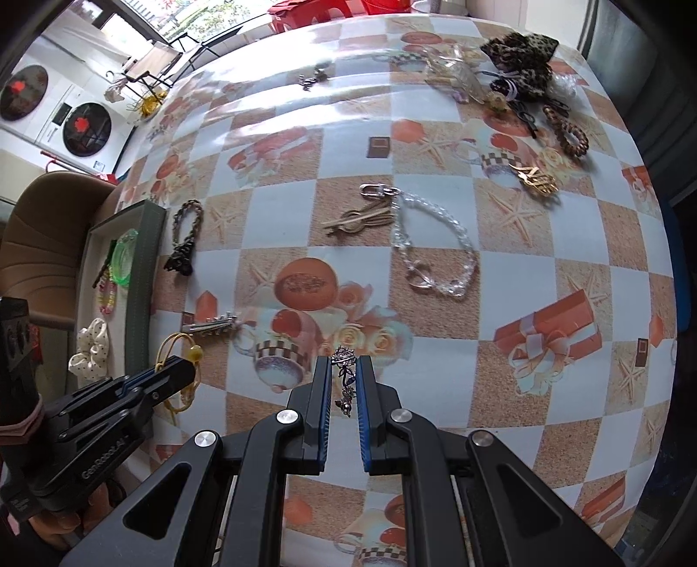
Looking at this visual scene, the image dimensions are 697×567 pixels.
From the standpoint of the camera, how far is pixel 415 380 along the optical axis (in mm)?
176

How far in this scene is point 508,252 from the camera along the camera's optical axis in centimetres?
17.0

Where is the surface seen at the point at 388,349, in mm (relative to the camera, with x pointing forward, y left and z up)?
(185, -33, -36)

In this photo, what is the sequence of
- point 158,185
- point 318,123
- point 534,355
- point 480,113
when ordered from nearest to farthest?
point 534,355, point 480,113, point 318,123, point 158,185

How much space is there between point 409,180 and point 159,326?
293mm

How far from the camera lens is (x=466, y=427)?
16.1cm

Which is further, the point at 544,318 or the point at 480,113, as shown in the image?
the point at 480,113

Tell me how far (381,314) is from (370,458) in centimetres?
13.1

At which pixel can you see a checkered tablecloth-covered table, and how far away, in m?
(545,262), 0.160 m

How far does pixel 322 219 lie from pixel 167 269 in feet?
0.585

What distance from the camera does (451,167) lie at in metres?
0.189

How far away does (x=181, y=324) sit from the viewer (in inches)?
9.46

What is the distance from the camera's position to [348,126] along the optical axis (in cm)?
22.0

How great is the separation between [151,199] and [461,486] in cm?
43.1

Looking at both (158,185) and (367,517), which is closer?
(367,517)

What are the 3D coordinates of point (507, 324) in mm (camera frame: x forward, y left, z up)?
(164, -118, -19)

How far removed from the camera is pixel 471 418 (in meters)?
0.161

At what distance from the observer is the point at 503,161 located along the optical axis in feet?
0.581
